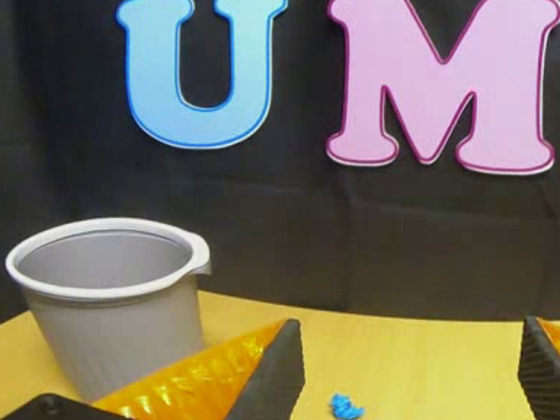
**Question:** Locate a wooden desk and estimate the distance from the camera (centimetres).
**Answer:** (x=461, y=377), 58.1 centimetres

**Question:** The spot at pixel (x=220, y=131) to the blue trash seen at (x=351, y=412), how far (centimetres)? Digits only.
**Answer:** 49.2

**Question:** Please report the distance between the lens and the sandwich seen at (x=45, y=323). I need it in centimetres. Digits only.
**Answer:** no sandwich in view

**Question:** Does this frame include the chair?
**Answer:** nope

